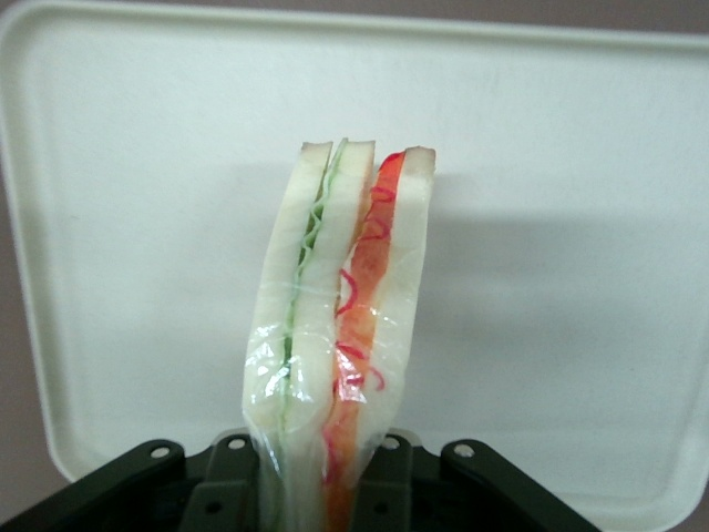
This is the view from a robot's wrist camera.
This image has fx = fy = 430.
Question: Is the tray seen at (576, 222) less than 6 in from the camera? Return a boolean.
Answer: False

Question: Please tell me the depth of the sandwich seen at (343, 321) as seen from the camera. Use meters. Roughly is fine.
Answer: ~0.12 m

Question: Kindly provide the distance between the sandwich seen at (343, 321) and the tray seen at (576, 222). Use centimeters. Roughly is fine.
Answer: ~16 cm

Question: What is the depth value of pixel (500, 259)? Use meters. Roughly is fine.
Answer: ~0.22 m

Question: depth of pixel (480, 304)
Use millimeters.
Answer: ~229 mm

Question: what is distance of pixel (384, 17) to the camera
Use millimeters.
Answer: ~197 mm

